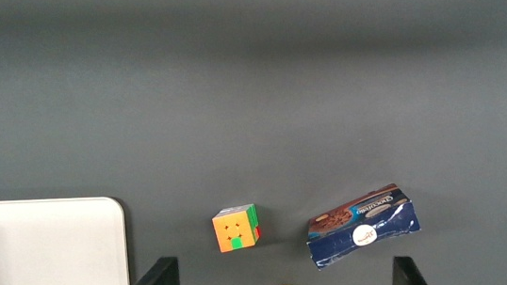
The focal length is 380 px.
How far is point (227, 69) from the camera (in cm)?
61.6
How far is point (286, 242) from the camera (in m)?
0.630
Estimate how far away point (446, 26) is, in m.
0.605
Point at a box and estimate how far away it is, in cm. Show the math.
Position in the image: (383, 213)
Edges: (308, 245), (412, 204)
Size in pixels = √((412 - 308)² + (245 - 204)²) = 112 px
Physical size ≈ 15.4 cm
Depth = focal length × physical size / size in pixels = 380 × 15.4 / 112 = 52.2 cm
